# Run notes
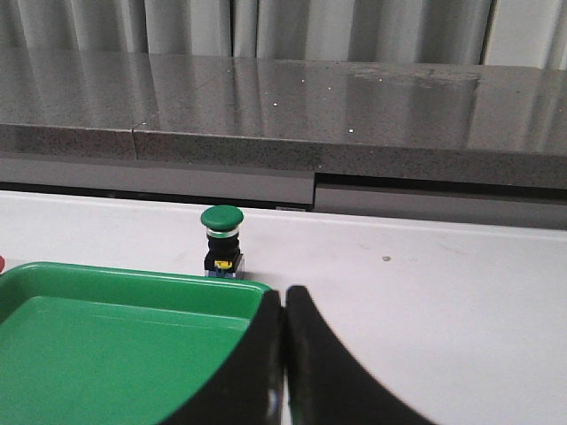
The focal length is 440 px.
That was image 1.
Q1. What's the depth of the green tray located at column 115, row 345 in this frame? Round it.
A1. 35 cm.

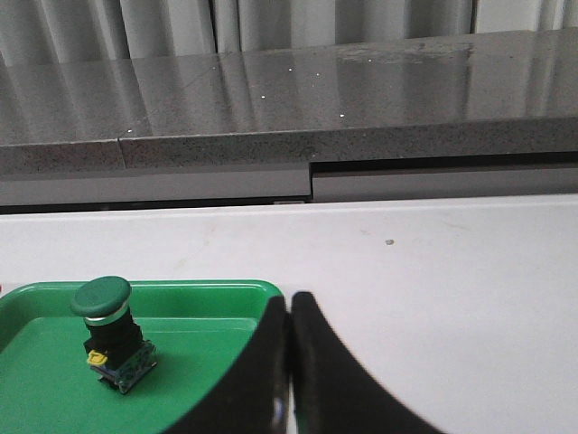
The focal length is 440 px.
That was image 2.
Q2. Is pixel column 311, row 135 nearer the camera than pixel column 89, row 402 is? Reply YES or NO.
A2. NO.

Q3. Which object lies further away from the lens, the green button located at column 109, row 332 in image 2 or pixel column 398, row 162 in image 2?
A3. Pixel column 398, row 162 in image 2.

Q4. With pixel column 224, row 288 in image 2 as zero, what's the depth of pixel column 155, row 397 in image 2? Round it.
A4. -6 cm.

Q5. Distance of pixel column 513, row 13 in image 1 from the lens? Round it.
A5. 102 cm.

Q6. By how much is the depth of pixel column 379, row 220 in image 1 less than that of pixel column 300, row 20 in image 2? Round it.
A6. 58 cm.

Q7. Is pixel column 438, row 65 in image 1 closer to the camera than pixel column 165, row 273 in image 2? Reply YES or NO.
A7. NO.

